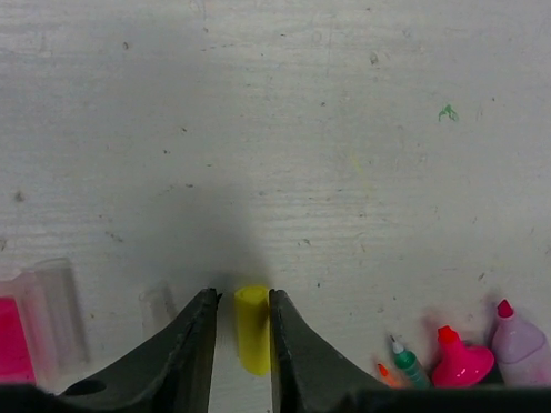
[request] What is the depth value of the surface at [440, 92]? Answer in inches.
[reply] 5.8 inches
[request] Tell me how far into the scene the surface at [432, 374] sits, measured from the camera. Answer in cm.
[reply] 17.6 centimeters
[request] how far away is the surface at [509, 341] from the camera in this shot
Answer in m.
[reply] 0.173 meters
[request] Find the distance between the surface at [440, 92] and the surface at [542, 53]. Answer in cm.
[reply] 4.0 centimeters
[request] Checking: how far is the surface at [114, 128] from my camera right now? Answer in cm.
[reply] 12.9 centimeters
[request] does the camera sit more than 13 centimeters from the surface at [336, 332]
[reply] yes
